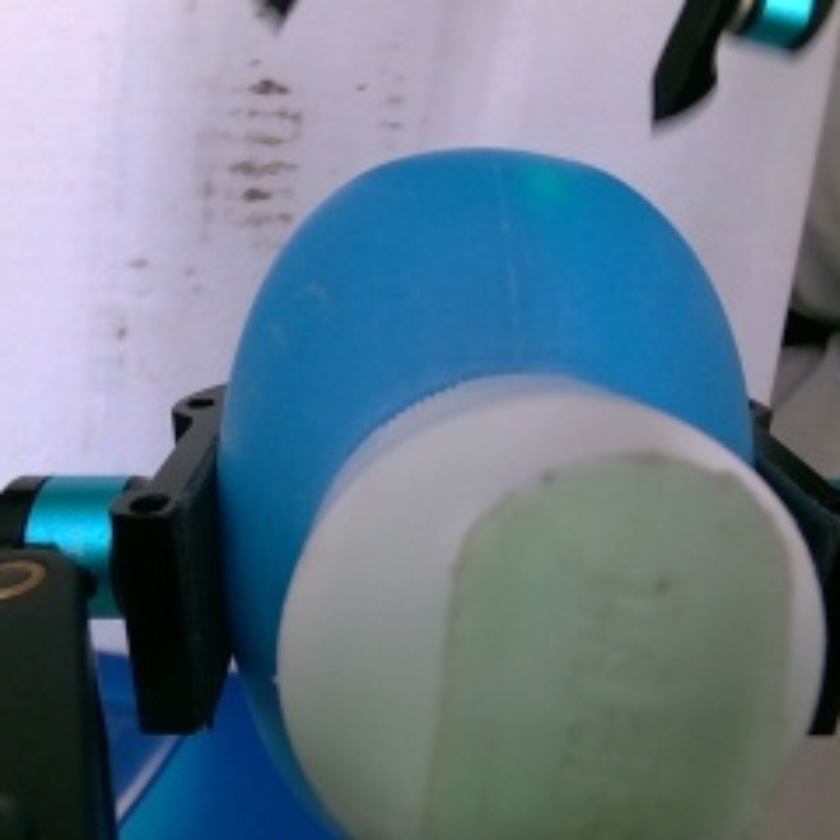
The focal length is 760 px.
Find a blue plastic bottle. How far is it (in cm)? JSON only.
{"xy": [495, 330], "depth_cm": 7.7}
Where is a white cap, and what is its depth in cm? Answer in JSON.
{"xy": [565, 631], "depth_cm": 5.6}
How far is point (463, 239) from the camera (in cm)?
8.2
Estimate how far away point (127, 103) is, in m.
0.328
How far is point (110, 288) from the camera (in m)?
0.339
